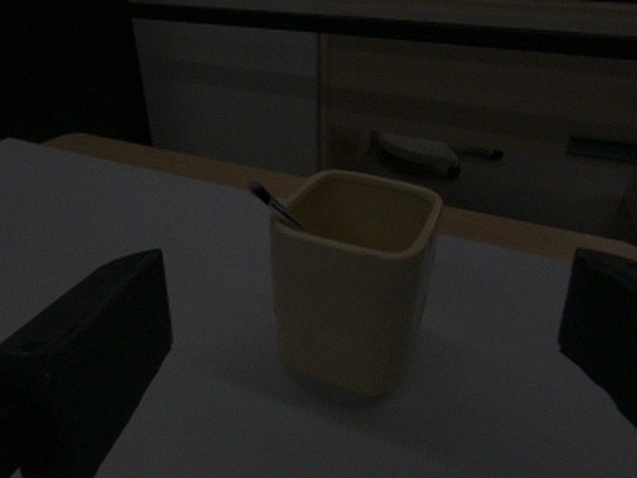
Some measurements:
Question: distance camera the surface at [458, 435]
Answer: 9.5in

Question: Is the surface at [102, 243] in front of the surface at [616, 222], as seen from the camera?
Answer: yep

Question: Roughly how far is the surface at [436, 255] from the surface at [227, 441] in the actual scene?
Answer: 9.2in

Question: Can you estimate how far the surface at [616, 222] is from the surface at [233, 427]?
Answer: 70.4in

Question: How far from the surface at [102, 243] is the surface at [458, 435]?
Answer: 13.3in

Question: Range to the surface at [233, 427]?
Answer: 9.7in

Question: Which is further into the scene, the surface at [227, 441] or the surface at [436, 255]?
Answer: the surface at [436, 255]

